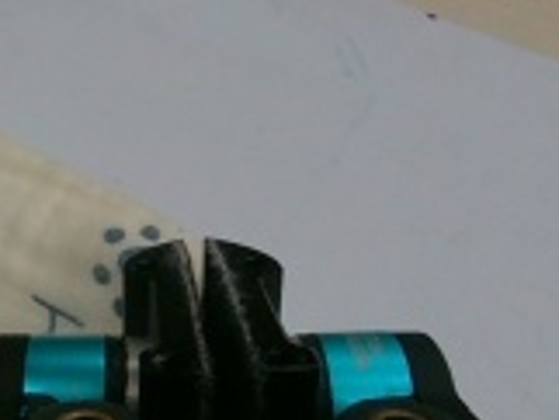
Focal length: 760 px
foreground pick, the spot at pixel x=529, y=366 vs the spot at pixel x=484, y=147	the spot at pixel x=529, y=366
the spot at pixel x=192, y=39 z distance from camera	240 mm
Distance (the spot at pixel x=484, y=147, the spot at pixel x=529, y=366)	70 mm
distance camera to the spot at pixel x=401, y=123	228 mm
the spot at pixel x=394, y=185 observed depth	210 mm
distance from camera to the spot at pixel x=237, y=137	214 mm
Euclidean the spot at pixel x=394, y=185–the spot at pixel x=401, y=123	26 mm
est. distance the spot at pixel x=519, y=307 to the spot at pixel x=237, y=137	83 mm
